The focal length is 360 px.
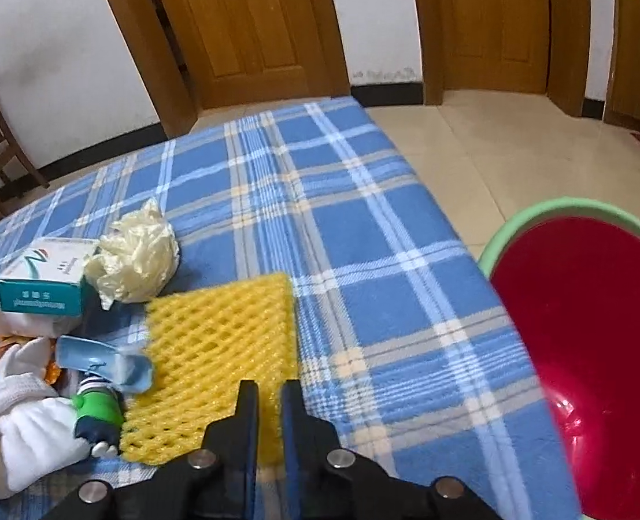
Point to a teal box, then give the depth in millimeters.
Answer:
(46, 284), 139 millimeters

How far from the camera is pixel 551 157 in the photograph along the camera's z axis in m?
1.229

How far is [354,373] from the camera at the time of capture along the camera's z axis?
0.474 feet

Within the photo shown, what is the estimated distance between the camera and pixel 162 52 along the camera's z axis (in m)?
1.511

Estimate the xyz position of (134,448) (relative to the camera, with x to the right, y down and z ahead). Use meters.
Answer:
(-0.074, 0.076, 0.115)

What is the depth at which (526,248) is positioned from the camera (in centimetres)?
24.1

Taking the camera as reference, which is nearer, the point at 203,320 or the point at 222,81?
the point at 203,320

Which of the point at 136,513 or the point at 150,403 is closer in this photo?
the point at 136,513

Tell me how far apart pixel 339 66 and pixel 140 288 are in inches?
64.08

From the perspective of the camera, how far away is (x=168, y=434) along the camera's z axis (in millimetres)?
118

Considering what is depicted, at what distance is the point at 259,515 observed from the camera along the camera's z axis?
0.106m

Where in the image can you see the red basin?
[613,379]

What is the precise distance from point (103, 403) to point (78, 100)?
82.09 inches

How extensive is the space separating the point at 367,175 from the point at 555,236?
0.162 metres

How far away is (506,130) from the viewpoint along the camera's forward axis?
138.6cm

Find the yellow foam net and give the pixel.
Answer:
(214, 362)

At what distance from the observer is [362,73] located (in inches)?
59.86

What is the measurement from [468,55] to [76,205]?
197.4cm

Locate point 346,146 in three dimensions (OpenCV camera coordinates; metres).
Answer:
(0.023, -0.092, 0.278)

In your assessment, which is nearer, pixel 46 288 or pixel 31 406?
pixel 31 406
